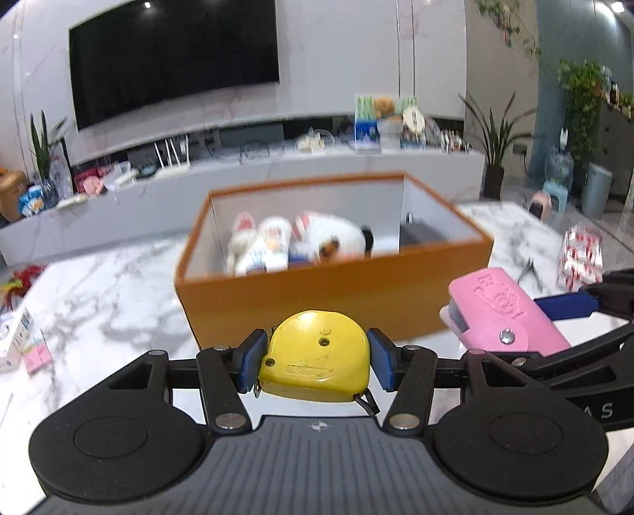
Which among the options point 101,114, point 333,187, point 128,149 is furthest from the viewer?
point 128,149

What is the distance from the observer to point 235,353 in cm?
11.0

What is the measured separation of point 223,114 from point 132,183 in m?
0.63

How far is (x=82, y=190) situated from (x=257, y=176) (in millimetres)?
1141

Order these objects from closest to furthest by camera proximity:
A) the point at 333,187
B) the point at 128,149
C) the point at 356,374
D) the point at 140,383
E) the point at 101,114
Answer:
the point at 140,383
the point at 356,374
the point at 333,187
the point at 101,114
the point at 128,149

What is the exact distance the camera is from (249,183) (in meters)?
1.43

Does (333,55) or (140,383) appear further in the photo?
(333,55)

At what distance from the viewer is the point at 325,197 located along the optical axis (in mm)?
425

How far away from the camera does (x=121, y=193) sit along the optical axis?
4.254ft

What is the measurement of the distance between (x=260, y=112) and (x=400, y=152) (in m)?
0.80

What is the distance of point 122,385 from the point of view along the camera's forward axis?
70 millimetres

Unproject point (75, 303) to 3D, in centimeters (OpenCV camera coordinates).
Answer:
(-41.2, 6.4, 37.4)

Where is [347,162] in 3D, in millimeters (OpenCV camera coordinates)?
(151, -528, 1453)

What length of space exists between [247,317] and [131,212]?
4.960 feet

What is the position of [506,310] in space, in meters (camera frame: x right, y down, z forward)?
(0.116, 0.028, 0.155)

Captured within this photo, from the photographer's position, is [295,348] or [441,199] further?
[441,199]

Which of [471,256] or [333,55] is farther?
[333,55]

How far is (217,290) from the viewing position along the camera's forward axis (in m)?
0.23

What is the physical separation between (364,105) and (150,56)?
1.23 m

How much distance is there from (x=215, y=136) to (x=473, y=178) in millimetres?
1560

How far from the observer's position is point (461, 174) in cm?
157.8

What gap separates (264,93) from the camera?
4.600 feet

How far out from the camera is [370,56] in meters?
1.36
